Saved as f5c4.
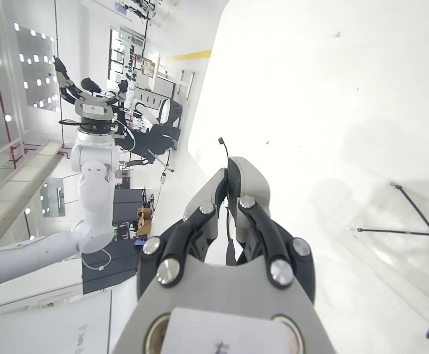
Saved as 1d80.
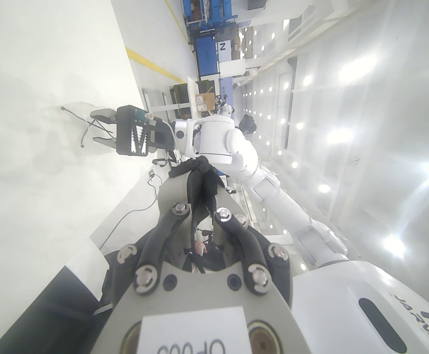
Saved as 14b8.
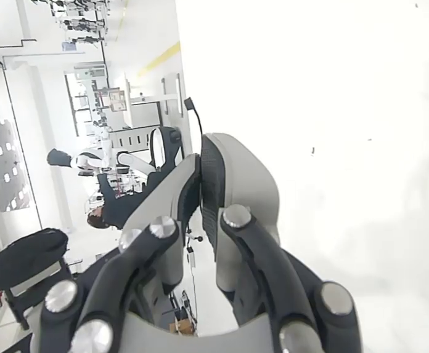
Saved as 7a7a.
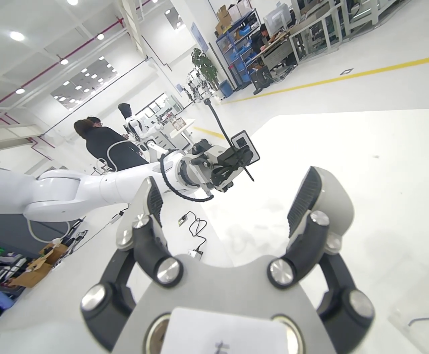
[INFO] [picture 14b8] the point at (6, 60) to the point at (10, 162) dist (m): 2.24
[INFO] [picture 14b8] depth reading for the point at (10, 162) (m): 5.89
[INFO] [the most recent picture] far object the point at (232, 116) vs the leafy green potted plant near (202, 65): leafy green potted plant near (202, 65)
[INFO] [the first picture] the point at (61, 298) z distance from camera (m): 3.81
